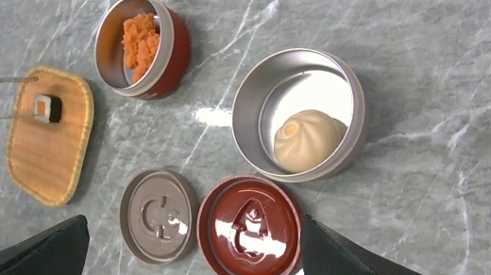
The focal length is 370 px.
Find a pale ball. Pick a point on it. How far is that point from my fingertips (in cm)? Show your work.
Where the fingertips would meet: pixel (192, 225), depth ≈ 14.9 cm
Pale ball: pixel (309, 137), depth ≈ 30.6 cm
Forward = object depth - fingertip depth = 30.6 - 14.9 = 15.7 cm
Right of the fingertips ≈ 9.1 cm
Down from the fingertips ≈ -5.4 cm
Straight-line distance = √(forward² + right² + down²) = √(15.7² + 9.1² + (-5.4)²) = 18.9 cm
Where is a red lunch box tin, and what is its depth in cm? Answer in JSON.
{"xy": [143, 45], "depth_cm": 42.2}
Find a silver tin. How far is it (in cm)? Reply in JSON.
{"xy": [349, 144], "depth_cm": 29.5}
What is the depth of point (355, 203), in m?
0.333
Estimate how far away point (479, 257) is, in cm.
28.1
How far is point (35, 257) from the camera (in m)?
0.105
